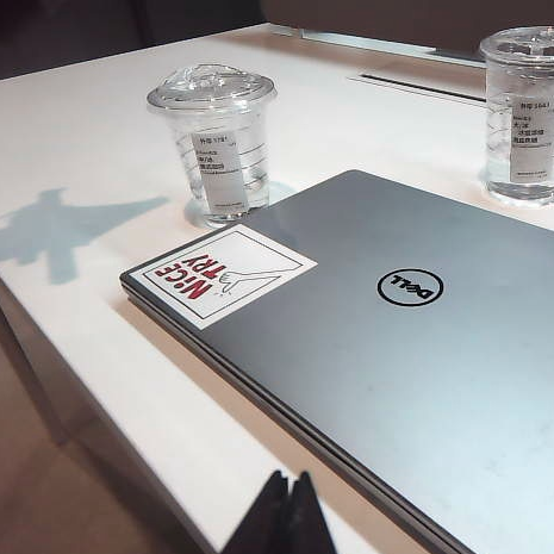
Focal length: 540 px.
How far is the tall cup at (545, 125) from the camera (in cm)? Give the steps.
True size ≈ 13.8 cm
Edge pixels: (545, 26), (545, 204)
Size in pixels = 204 − 26 = 178 px
Depth = focal length × true size ÷ size in pixels = 540 × 13.8 ÷ 178 = 41.9 cm
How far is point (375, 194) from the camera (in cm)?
43.7
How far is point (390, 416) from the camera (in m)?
0.248
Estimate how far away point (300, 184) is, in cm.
52.1
